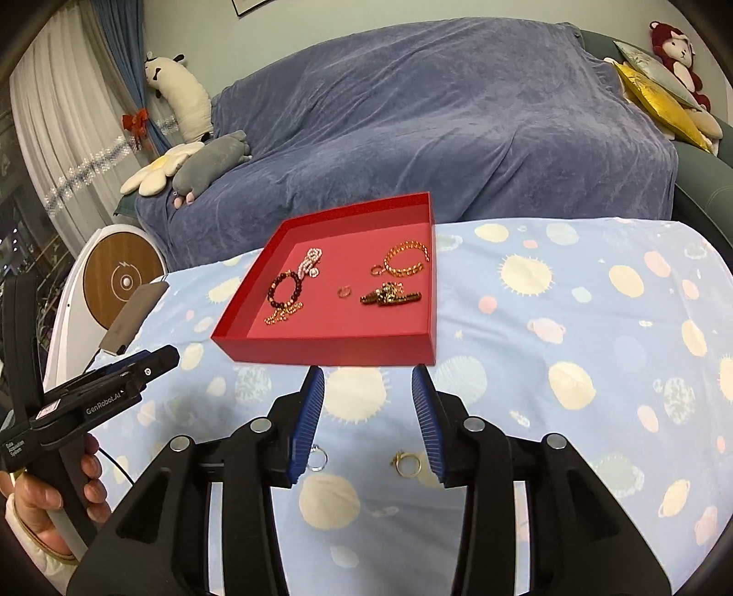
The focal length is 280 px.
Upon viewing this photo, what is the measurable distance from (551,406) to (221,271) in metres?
0.532

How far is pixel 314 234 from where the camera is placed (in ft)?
1.466

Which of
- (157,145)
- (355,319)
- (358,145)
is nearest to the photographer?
(355,319)

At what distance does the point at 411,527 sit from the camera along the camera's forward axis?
0.149 metres

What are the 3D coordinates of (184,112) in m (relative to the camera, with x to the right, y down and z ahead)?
(-1.179, -1.197, 1.240)

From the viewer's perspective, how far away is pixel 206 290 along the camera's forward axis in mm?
448

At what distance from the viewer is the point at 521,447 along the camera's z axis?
0.219 feet

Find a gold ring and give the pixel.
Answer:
[407,463]

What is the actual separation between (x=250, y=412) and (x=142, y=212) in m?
1.293

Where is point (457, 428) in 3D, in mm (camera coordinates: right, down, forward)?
(27, 39, 75)

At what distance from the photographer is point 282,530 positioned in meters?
0.163

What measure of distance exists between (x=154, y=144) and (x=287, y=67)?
0.929 meters

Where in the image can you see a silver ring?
(318, 458)

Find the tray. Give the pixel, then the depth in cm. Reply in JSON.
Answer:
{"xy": [330, 350], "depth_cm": 24.8}

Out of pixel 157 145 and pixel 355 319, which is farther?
pixel 157 145

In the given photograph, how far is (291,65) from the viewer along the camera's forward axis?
3.408ft

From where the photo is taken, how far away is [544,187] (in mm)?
633

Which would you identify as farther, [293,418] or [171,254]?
[171,254]

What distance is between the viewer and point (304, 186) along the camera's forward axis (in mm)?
820

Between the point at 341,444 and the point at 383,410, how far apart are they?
0.046 metres
